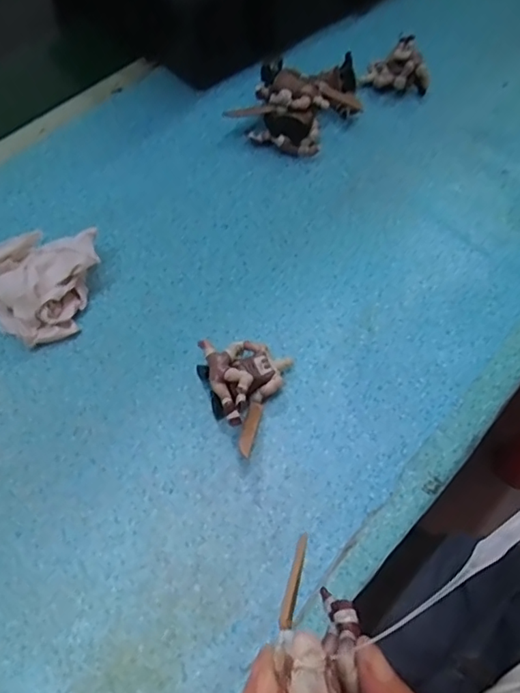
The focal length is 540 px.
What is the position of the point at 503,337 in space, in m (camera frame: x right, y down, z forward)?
(0.172, -0.006, 0.381)

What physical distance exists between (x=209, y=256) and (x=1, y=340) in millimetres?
158

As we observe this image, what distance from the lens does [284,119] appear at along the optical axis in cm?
44.1

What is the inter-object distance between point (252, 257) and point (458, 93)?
27.66 inches

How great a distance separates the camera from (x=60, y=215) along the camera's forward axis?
1.376 ft

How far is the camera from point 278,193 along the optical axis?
443mm

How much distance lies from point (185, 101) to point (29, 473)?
34.2 cm

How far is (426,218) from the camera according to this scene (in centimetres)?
42.7

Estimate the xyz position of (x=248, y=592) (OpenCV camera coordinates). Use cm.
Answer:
(-0.6, 13.7, 30.2)

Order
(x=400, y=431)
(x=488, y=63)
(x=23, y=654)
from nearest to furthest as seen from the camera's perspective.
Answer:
(x=23, y=654) < (x=400, y=431) < (x=488, y=63)

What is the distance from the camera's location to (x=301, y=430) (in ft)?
1.142

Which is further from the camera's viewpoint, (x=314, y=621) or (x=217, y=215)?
(x=217, y=215)

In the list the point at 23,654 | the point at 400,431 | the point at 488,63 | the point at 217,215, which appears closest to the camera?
the point at 23,654

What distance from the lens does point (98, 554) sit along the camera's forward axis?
308 millimetres

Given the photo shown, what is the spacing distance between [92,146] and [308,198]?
18.9 cm

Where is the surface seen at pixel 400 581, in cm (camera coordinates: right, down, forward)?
(12.9, 21.5, 49.3)

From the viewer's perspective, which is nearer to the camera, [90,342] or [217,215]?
[90,342]

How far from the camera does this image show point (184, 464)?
1.097 feet

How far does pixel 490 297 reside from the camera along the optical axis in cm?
39.0

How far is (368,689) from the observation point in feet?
0.551

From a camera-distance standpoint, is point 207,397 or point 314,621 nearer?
point 314,621

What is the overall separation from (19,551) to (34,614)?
3.5 centimetres

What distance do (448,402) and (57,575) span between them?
261mm
